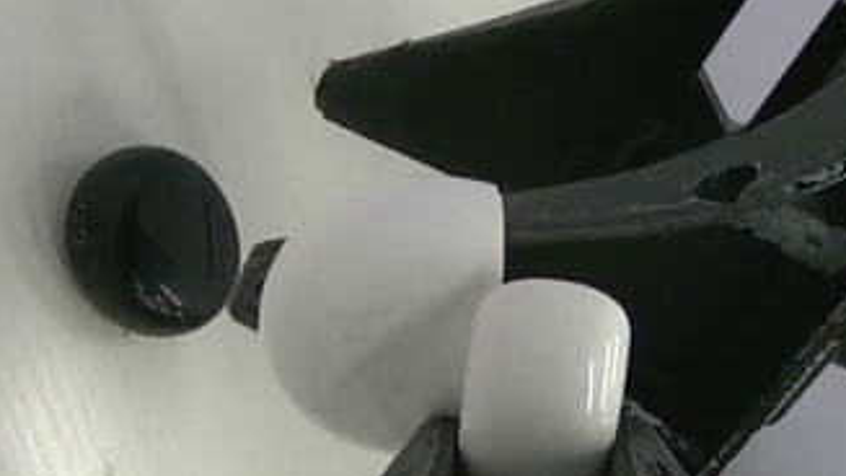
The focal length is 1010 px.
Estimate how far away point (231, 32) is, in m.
0.315
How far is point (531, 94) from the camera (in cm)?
24.1
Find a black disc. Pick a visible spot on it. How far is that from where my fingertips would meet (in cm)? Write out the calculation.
Where the fingertips would meet: at (533, 433), depth: about 14.9 cm
Black disc: at (151, 221), depth: about 24.5 cm
Forward = object depth - fingertip depth = 24.5 - 14.9 = 9.6 cm
Right of the fingertips: about -9.5 cm
Down from the fingertips: about -3.9 cm
Total distance = sqrt(forward^2 + right^2 + down^2) = sqrt(9.6^2 + (-9.5)^2 + (-3.9)^2) = 14.1 cm
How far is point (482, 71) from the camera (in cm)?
23.6
